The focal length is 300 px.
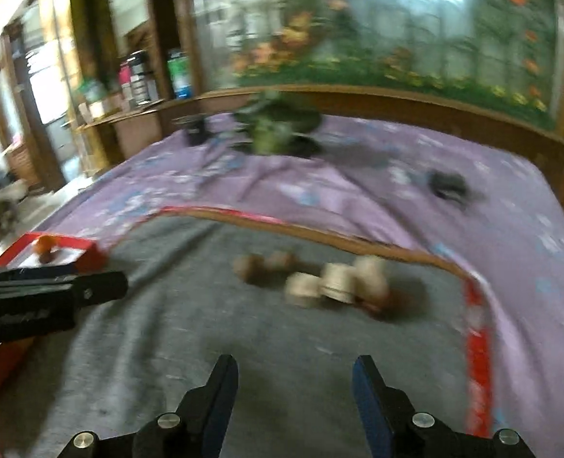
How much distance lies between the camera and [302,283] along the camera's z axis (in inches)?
9.18

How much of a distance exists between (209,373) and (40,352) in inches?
7.43

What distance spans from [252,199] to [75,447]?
1.143ft

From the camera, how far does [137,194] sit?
46.6cm

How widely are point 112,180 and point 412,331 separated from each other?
602mm

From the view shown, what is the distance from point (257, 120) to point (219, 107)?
1.185m

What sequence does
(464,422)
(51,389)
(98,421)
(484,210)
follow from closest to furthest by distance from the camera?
1. (464,422)
2. (98,421)
3. (51,389)
4. (484,210)

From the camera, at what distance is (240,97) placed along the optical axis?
1430mm

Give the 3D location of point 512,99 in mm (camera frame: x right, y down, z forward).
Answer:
(981, -641, 937)

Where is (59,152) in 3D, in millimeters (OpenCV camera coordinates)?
(-3094, -1263, 3272)

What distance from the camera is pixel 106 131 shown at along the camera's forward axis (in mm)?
1969

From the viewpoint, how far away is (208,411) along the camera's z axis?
0.072m

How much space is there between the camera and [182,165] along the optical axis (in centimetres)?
53.7

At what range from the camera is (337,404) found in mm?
160

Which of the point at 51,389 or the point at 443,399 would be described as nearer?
the point at 443,399

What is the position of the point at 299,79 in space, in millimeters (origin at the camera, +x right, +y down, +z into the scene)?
(77, -735, 1323)

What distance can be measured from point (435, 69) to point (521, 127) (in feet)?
1.458

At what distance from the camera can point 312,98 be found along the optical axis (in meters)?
1.297

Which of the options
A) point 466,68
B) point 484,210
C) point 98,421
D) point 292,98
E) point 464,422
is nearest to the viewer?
point 464,422

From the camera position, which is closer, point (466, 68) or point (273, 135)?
point (273, 135)

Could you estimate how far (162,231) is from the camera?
0.341m

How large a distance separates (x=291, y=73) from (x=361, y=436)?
1485 mm

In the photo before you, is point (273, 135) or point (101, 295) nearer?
point (101, 295)
